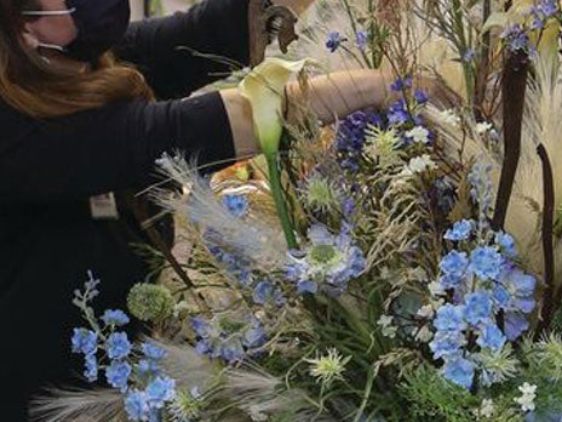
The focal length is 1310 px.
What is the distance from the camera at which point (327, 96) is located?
960 mm

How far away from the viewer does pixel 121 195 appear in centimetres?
157

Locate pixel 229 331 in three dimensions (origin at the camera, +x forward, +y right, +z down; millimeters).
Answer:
(927, -36, 85)

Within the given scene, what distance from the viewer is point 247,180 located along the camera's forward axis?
1103 millimetres

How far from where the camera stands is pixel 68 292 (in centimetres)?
166

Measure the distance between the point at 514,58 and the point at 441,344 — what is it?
18 centimetres

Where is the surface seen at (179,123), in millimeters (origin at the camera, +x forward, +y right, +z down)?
(1420, -107, -93)

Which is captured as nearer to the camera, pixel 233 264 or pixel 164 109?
pixel 233 264

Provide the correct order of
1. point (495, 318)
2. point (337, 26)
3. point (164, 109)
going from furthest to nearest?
point (164, 109), point (337, 26), point (495, 318)

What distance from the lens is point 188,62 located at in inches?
80.1

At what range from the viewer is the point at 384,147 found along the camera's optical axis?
87 cm

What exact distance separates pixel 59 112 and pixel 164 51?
0.49 m

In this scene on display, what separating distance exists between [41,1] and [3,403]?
0.50m

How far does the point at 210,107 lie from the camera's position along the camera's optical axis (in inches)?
55.9

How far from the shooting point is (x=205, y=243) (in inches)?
38.3

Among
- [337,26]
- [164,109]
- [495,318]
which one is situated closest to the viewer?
[495,318]

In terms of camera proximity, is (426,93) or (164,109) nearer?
(426,93)

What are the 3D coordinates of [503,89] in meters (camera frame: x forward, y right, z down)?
(0.82, 0.14, -0.08)

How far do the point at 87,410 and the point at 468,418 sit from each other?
38cm

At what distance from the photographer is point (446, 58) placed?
3.08 feet

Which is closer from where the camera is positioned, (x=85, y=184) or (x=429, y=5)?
(x=429, y=5)

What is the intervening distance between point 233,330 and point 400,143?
0.18 m

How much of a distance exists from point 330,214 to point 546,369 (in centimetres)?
20
